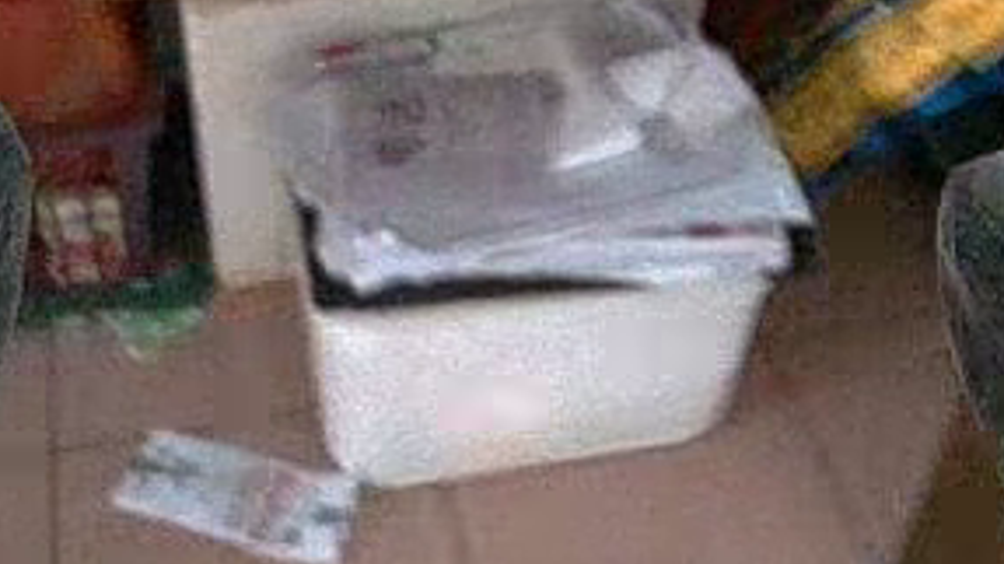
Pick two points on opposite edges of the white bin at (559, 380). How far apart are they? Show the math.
Actual size ≈ 28.7 cm
Edge pixels: (317, 375), (737, 385)
Apparent size = √((737 - 317)² + (385 - 375)²) = 420 px
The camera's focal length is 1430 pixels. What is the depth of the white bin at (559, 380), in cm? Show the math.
Depth = focal length · actual size / apparent size = 1430 · 28.7 / 420 = 97.7 cm
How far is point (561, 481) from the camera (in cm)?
98.2
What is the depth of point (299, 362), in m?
1.06
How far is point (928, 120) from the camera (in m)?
1.03
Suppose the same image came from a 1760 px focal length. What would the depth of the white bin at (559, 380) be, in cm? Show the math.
Depth = focal length · actual size / apparent size = 1760 · 28.7 / 420 = 120.3 cm
